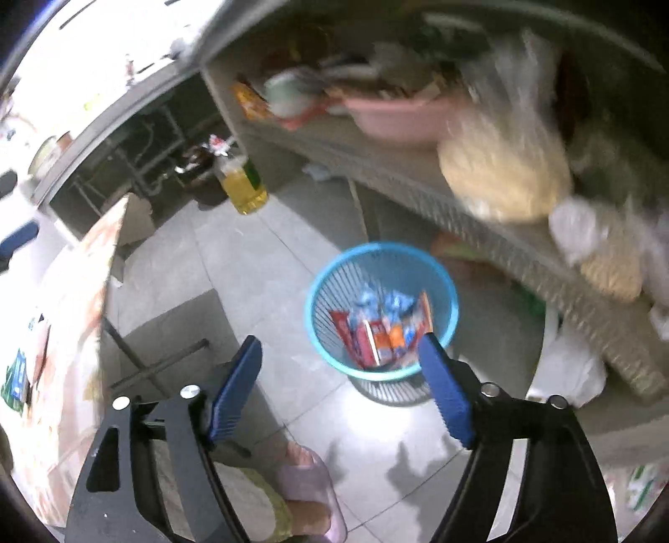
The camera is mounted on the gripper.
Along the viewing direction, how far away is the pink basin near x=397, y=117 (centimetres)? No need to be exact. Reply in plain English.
The z-distance from the camera to the pink basin near x=397, y=117 is 32 centimetres.
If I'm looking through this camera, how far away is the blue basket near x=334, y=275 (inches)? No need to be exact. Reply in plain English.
The distance from the camera to the blue basket near x=334, y=275 is 20 inches.
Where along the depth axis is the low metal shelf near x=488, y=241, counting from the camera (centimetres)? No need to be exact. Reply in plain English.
The camera sees the low metal shelf near x=488, y=241 at a depth of 29 centimetres.
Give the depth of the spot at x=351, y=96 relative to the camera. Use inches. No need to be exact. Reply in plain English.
From the lens, the spot at x=351, y=96 is about 14 inches away.
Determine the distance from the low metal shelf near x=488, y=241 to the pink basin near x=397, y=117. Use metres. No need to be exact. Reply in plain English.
The distance of the low metal shelf near x=488, y=241 from the pink basin near x=397, y=117 is about 0.22 metres.
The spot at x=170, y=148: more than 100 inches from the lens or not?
no
